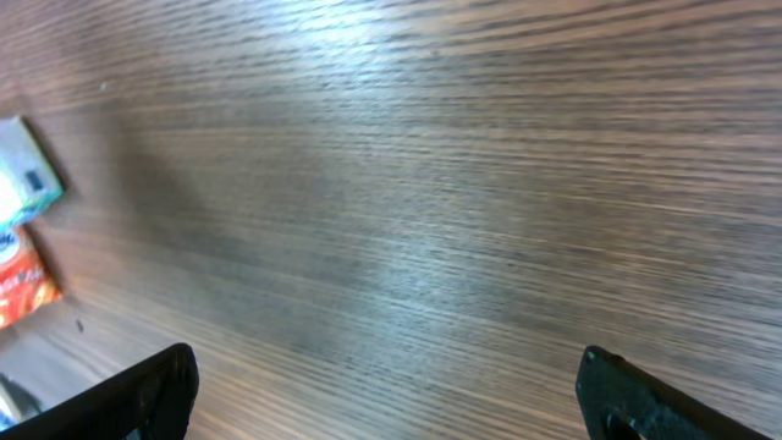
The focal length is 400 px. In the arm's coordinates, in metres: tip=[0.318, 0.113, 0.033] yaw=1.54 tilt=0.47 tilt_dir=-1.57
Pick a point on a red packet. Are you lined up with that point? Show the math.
Red packet: pixel (28, 287)
Going straight down, the gripper lands at: (451, 270)
Error right in the image ≈ -0.345 m
Error up in the image ≈ -0.114 m
Image right, in the arm's axes = (cos(yaw), sin(yaw)) = (cos(1.54), sin(1.54)) = (0.031, 1.000)
Image up, in the arm's axes = (-sin(yaw), cos(yaw)) = (-1.000, 0.031)
Move = error right × image right + error up × image up = -0.345 × (0.031, 1.000) + (-0.114) × (-1.000, 0.031) = (0.103, -0.349) m
New position = tip + move = (0.318, 0.113) + (0.103, -0.349) = (0.421, -0.236) m
Length of the move = √(0.103² + (-0.349)²) = 0.364 m
Lined up (within 0.02 m)? 0.364 ≥ 0.02, so no
